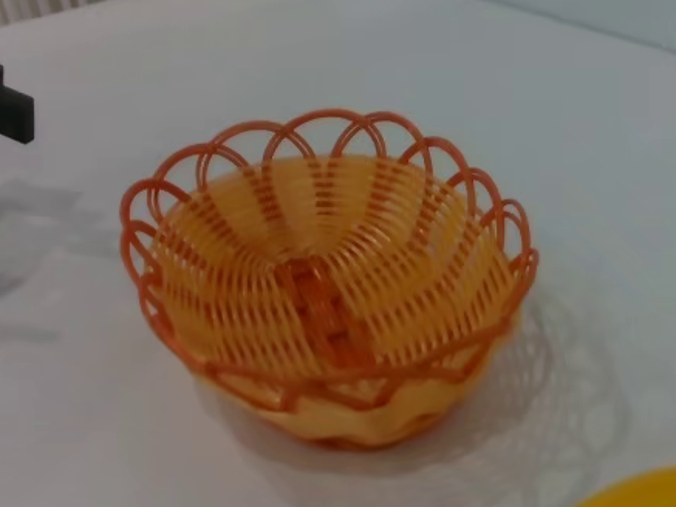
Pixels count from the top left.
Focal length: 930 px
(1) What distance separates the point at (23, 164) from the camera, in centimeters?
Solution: roughly 47.8 cm
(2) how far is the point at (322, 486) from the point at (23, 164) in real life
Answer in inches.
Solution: roughly 11.5 in
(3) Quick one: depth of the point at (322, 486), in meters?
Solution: roughly 0.254 m
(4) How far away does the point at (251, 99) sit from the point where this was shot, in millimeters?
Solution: roughly 522 mm
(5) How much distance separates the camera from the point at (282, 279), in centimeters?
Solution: roughly 33.5 cm
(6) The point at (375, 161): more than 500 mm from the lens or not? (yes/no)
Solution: no
